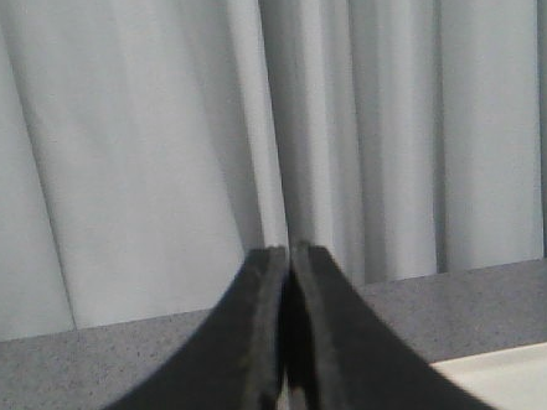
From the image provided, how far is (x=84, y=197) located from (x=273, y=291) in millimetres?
567

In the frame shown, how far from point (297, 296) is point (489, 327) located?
0.517 metres

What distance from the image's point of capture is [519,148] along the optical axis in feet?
2.277

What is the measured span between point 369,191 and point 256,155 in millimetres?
153

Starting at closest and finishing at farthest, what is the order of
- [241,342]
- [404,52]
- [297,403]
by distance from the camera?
1. [241,342]
2. [297,403]
3. [404,52]

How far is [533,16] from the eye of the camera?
65.0 centimetres

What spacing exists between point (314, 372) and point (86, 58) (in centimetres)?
57.4

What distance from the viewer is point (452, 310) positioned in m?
0.617

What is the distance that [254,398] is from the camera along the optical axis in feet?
0.232

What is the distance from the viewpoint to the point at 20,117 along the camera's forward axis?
59.4 centimetres

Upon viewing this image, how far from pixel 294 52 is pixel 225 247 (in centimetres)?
22.5

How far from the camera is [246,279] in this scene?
107 mm

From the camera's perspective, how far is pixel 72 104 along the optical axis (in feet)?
2.003

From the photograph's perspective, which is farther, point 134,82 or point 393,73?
point 393,73

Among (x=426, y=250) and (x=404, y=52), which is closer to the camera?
(x=404, y=52)

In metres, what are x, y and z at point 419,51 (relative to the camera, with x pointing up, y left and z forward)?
(0.168, -0.160, 0.649)

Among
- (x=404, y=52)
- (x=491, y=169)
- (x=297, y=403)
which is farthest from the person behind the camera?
(x=491, y=169)

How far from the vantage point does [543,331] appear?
56.4cm

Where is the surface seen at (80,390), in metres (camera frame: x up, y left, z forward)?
(-0.156, 0.163, 0.540)

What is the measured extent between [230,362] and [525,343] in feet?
1.739

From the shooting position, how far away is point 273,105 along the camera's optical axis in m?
0.660

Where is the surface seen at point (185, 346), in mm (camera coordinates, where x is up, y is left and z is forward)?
(-19, 12, 83)
